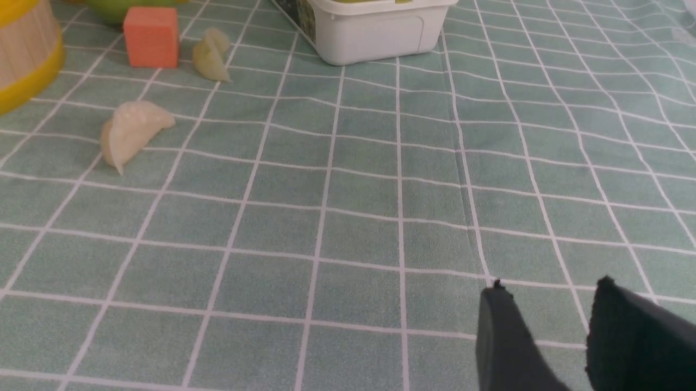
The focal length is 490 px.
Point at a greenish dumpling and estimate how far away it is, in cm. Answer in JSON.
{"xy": [212, 54], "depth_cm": 38.9}
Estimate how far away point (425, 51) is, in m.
0.461
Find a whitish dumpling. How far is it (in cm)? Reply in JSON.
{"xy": [133, 130], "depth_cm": 30.9}
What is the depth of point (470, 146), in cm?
36.7
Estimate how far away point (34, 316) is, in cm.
22.7
